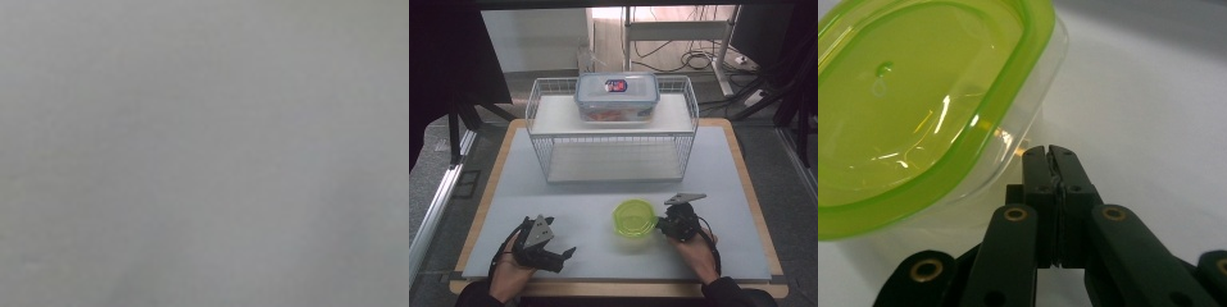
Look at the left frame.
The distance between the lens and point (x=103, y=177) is 157 mm.
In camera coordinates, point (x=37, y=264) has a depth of 146 mm.
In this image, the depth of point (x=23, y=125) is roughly 165 mm.
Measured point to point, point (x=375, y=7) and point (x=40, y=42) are 87 mm apart.
